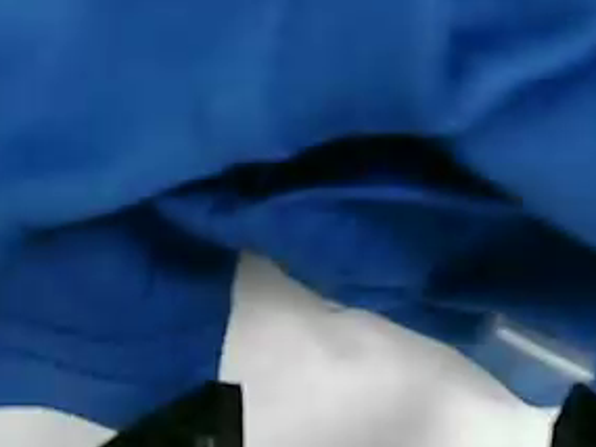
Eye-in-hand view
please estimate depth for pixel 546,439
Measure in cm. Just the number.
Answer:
16.0
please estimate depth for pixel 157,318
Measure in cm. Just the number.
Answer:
14.8
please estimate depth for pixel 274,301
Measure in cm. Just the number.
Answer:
14.9
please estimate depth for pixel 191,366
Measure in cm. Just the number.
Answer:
15.1
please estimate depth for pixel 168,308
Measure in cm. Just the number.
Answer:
14.8
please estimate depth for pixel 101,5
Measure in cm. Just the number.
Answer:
11.3
